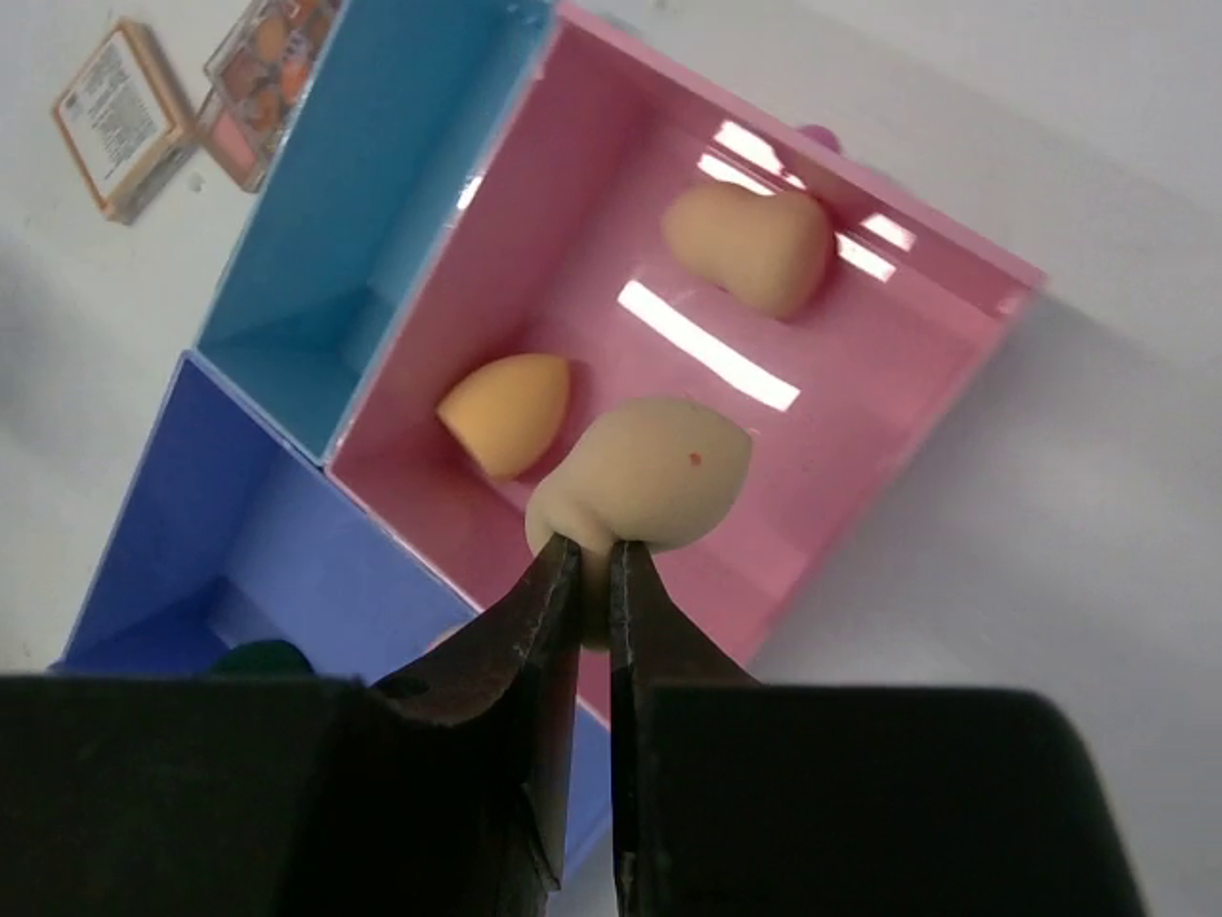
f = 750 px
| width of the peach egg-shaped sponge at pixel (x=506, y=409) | 0.05 meters |
